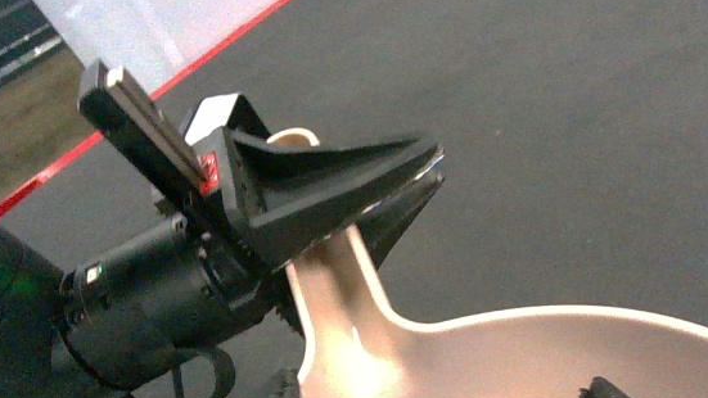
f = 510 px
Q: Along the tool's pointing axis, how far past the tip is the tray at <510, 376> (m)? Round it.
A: About 0.06 m along the axis.
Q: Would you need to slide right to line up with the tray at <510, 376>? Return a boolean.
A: True
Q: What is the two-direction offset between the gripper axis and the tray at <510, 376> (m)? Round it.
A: Move 0.03 m right and 0.05 m down.
